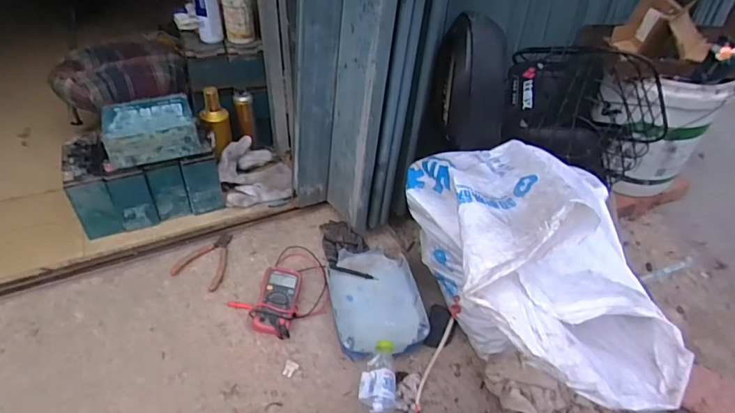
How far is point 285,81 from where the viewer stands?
3.773 feet

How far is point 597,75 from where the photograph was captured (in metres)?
1.144

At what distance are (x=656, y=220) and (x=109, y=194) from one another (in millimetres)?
1372

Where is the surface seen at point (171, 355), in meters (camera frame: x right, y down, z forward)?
(-0.369, 0.280, 0.873)

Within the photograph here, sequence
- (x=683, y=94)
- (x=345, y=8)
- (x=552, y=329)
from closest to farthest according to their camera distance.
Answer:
1. (x=552, y=329)
2. (x=345, y=8)
3. (x=683, y=94)

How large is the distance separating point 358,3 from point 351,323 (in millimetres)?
615

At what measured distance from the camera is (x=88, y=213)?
992mm

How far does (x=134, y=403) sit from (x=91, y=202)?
0.431 metres

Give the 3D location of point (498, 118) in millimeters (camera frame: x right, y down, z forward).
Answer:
(257, -172, 915)

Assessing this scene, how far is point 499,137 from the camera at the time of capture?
93.2 centimetres

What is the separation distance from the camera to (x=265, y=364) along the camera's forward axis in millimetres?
877

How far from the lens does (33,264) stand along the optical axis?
98.4 cm

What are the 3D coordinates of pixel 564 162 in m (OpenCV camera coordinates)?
(0.385, -0.087, 0.909)

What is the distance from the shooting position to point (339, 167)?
3.452ft

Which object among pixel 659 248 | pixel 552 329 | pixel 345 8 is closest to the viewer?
pixel 552 329

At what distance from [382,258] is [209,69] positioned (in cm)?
65.6

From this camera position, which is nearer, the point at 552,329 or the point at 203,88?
the point at 552,329

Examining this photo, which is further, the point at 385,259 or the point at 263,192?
the point at 263,192

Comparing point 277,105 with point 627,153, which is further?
point 277,105

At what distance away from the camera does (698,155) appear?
4.802 ft

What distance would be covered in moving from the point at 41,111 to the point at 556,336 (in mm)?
1699

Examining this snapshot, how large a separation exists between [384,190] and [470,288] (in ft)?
1.581

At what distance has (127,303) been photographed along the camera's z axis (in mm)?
936
